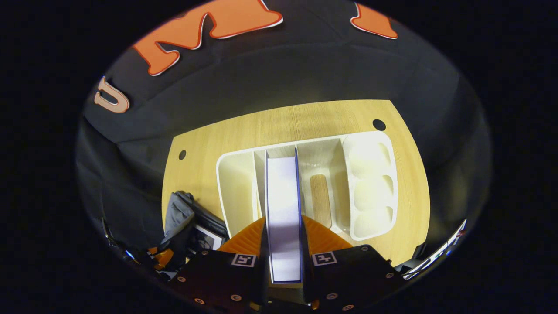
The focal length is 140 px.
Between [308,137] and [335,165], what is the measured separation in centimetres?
17.6

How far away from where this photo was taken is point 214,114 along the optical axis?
49.9cm

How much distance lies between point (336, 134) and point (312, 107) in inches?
6.30

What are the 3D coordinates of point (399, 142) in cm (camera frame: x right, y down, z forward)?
(43.3, -7.7, 36.9)

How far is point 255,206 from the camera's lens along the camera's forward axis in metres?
0.405

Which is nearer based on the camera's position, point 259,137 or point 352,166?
point 352,166

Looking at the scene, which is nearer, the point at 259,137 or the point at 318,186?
the point at 318,186

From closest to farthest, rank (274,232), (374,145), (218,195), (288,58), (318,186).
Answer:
(274,232) < (374,145) < (288,58) < (318,186) < (218,195)

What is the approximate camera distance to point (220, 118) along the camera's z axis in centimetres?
54.1

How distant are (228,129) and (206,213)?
39.4 cm

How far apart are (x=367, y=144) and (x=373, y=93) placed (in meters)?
0.372

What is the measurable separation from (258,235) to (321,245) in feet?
0.177

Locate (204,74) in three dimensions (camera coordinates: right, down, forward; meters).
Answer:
(-0.211, -0.273, 0.278)

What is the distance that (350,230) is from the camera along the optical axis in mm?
197

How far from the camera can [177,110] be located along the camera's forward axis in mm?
404

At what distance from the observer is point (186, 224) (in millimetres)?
321

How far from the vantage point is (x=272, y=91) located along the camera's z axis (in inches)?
16.18

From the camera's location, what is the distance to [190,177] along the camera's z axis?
51.7 cm

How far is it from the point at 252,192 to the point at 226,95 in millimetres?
369

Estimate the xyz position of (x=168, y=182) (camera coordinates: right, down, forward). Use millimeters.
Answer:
(-577, 122, 546)

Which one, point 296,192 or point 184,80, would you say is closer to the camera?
point 296,192

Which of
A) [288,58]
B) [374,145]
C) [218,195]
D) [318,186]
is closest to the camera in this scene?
[374,145]

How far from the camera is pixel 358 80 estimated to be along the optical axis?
337 mm
